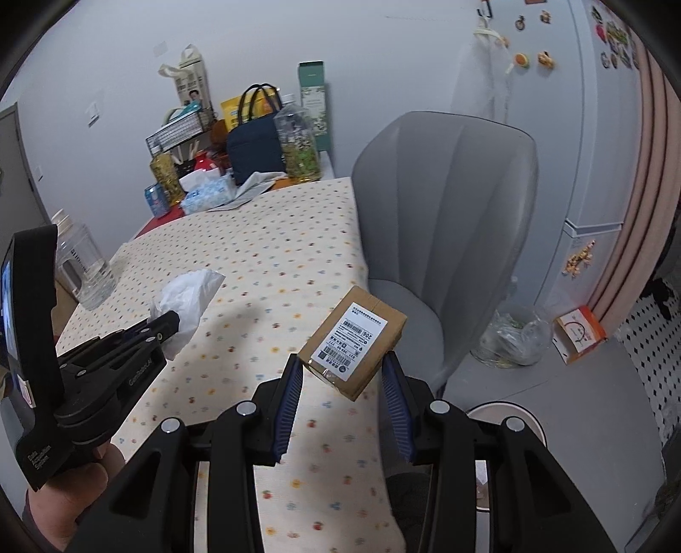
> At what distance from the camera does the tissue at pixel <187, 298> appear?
195 millimetres
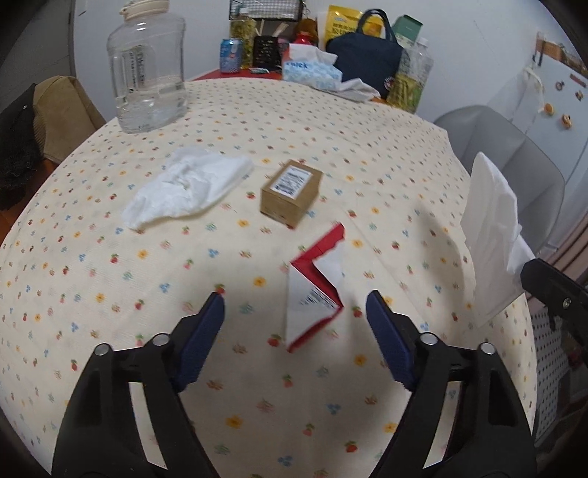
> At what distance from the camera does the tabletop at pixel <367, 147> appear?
284 millimetres
